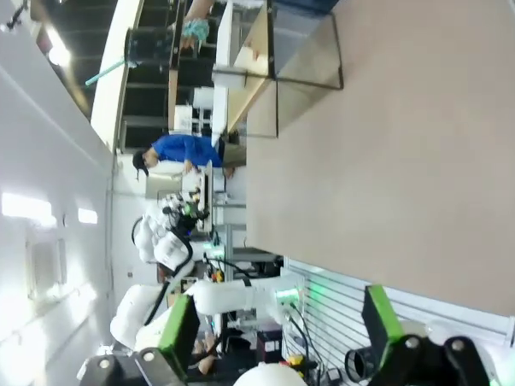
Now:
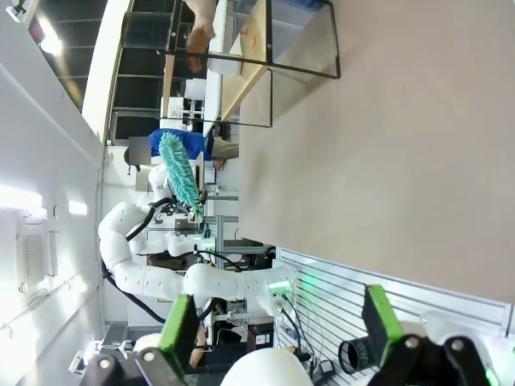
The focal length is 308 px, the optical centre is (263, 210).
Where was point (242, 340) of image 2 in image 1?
[252, 347]
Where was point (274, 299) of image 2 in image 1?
[282, 307]
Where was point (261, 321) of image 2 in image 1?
[270, 328]
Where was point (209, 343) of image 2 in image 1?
[219, 350]
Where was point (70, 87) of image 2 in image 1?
[78, 97]
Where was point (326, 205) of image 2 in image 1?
[331, 215]
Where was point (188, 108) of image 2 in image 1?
[197, 116]
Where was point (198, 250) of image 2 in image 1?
[207, 258]
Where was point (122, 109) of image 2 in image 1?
[131, 118]
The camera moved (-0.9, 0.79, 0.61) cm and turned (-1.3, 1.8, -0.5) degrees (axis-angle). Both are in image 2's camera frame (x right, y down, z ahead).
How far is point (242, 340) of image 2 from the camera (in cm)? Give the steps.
Same point in image 1: (252, 347)
Lens distortion: too large to triangulate
Depth by eye ~ 271.1 cm
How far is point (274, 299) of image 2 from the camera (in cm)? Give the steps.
Same point in image 1: (282, 307)
Lens distortion: small
Corrected for the turn = (282, 307) rotated by (1.3, -1.8, 0.5) degrees = (271, 299)
Shift in x = 271 - 274 = -3 px, too small to triangulate
Depth by eye ~ 108.8 cm
